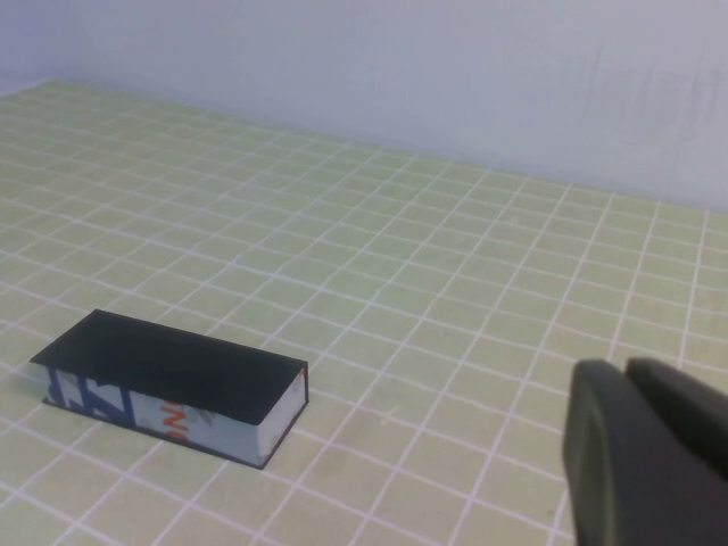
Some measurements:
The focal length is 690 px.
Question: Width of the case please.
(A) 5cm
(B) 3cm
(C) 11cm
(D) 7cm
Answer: (D)

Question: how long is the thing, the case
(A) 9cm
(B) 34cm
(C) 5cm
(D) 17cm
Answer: (D)

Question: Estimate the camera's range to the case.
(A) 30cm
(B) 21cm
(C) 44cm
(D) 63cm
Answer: (C)

